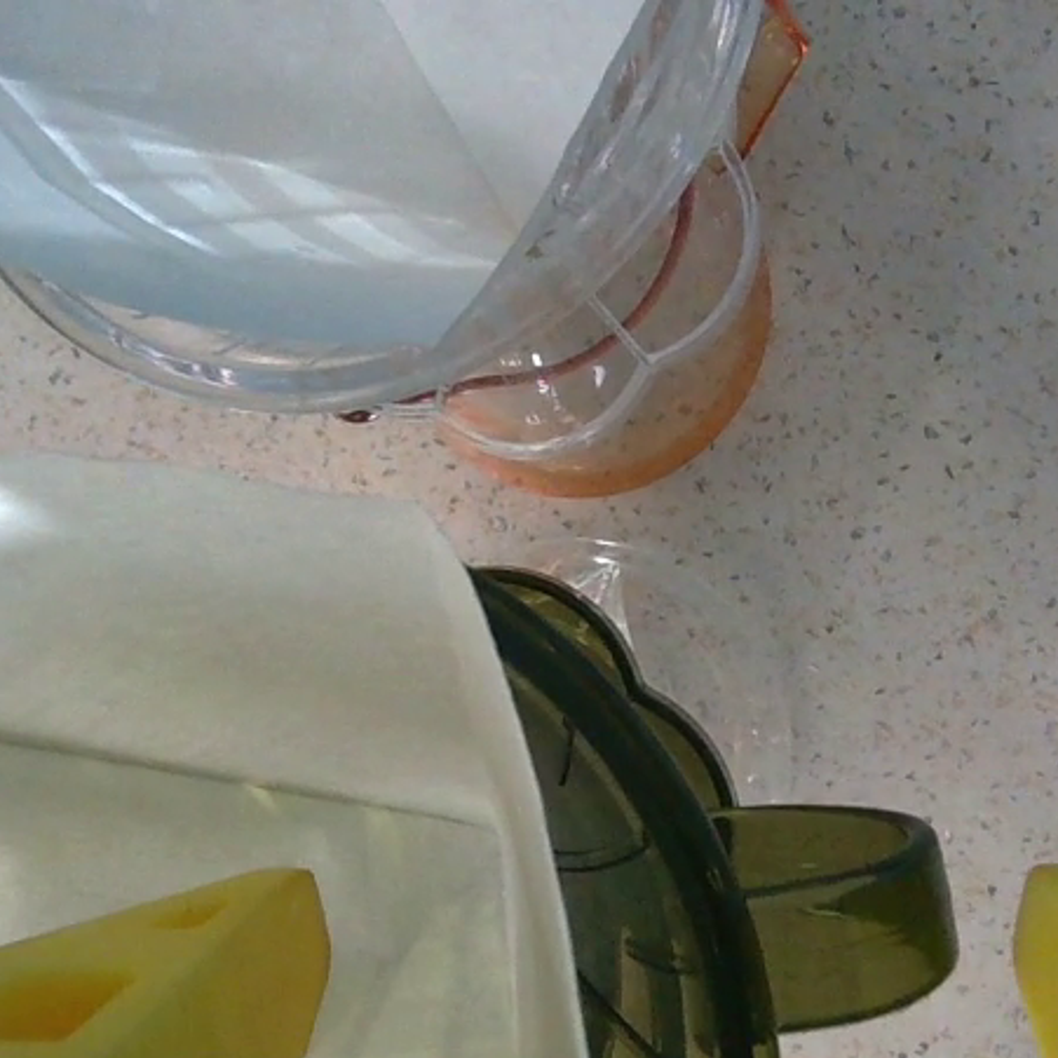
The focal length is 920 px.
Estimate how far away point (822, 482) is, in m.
0.258
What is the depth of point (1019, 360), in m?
0.252
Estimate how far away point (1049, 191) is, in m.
0.251
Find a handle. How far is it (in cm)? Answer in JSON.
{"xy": [848, 890], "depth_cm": 8.4}
